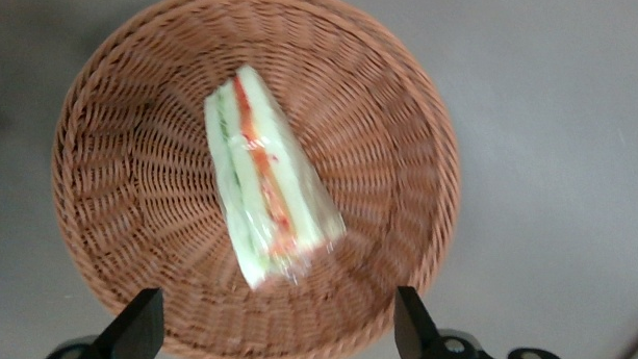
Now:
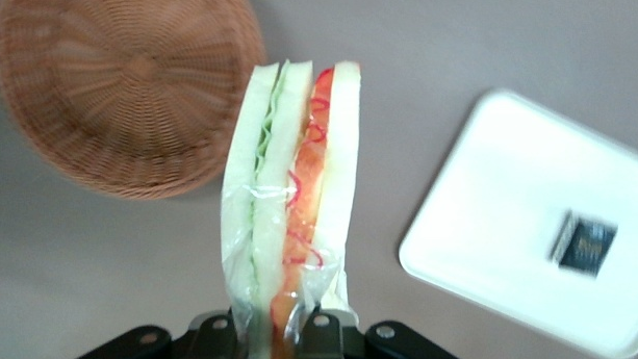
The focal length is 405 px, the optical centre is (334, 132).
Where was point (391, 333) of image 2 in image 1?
on the gripper
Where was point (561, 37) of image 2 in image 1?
out of view
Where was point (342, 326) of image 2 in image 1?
on the gripper
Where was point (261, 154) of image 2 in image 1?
moved
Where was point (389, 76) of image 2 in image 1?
[586, 235]
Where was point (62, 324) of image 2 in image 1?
out of view
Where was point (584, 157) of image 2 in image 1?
out of view
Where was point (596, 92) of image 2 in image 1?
out of view
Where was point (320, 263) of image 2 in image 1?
moved
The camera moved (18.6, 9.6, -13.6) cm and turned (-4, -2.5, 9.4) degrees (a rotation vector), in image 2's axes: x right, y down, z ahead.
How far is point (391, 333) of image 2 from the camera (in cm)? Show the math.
Same point in image 1: it moves with the camera, so can't triangulate
Estimated depth ≈ 10.6 cm
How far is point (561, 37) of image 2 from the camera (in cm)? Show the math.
Same point in image 1: out of view, so can't triangulate
Estimated depth ≈ 48.3 cm
